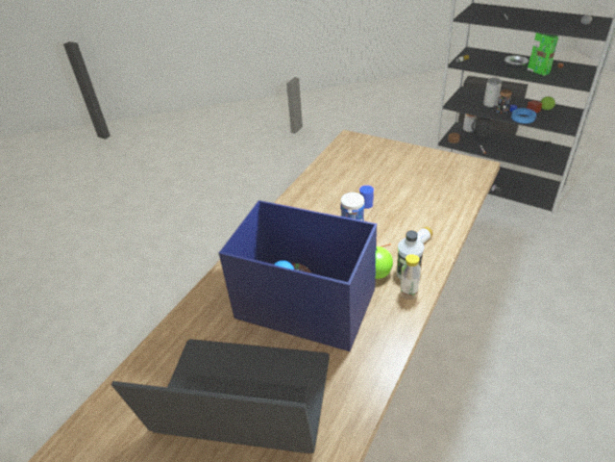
From the lens, the laptop at (x=236, y=412) is about 34.1 inches away.
Measured from the camera, the bottle at (x=410, y=277) is 47.2 inches away.
In this photo, of the surface at (x=558, y=280) and the surface at (x=328, y=290), the one closer to the camera is the surface at (x=328, y=290).
Judging by eye, the surface at (x=213, y=374) is 43.5 inches from the camera.
Looking through the camera, the surface at (x=271, y=323) is about 46.9 inches away.
